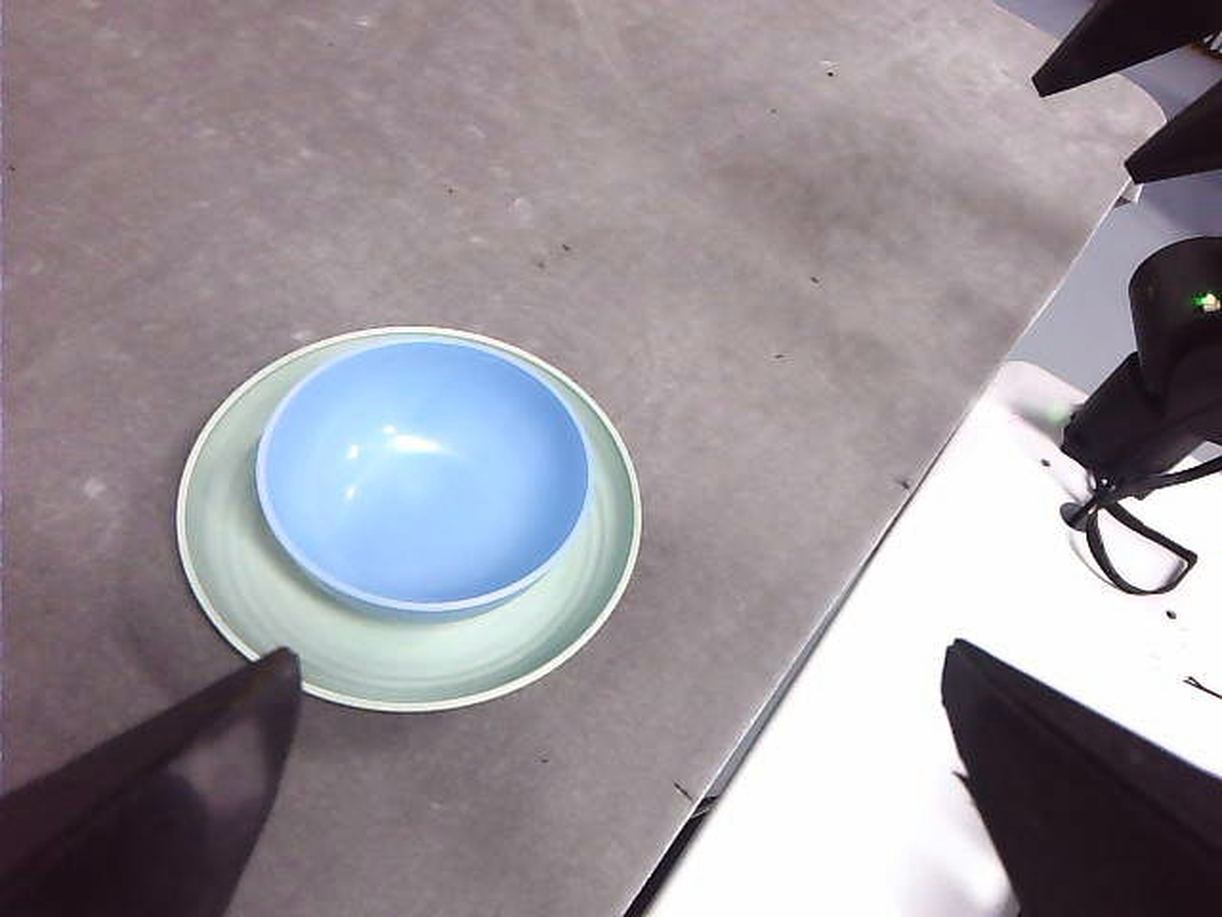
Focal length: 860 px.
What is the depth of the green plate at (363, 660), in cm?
37.6
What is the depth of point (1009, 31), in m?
0.84
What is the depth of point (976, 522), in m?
0.48
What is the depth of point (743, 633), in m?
0.41
